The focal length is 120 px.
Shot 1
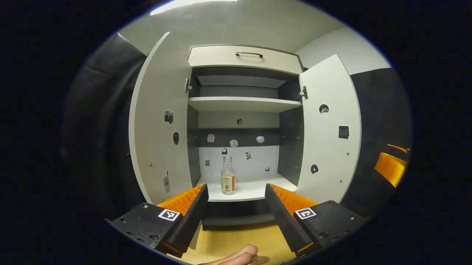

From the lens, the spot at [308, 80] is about 37 cm away.
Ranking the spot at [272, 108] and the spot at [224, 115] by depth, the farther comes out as the spot at [224, 115].
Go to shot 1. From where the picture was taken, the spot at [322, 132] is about 33 cm away.
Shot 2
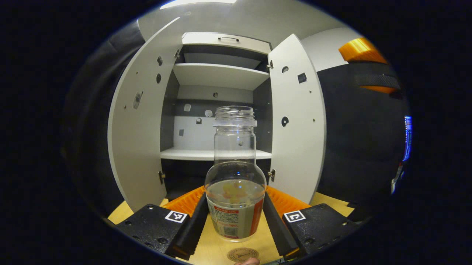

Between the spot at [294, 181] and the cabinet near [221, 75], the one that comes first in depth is the spot at [294, 181].
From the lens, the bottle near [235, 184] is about 10 cm away.
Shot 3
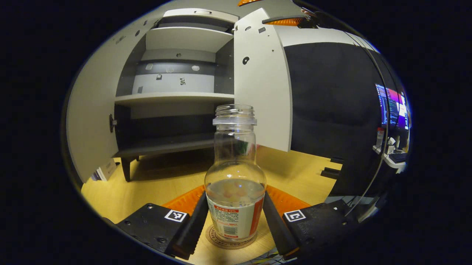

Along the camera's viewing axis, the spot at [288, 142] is 30 cm out.
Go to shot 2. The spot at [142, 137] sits 25 cm from the camera.
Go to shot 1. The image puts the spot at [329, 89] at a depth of 27 cm.
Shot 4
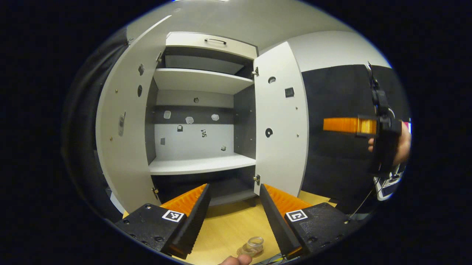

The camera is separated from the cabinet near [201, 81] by 52 cm.
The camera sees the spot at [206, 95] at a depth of 70 cm.
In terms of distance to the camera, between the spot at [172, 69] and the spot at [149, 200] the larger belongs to the spot at [172, 69].
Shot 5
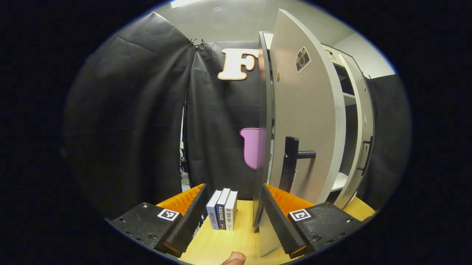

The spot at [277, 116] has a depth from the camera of 30 cm.
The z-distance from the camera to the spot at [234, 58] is 63 cm.
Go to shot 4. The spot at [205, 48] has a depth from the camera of 41 cm.
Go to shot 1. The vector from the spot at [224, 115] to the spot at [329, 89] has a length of 56 cm.
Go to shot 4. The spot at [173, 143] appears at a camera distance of 62 cm.
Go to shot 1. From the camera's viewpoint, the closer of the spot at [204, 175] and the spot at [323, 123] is the spot at [323, 123].
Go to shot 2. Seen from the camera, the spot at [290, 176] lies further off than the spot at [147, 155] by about 9 cm.
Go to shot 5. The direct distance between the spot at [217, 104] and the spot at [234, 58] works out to 39 cm.
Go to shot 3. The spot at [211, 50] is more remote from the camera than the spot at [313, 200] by 36 cm.
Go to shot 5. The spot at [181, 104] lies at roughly 60 cm from the camera.
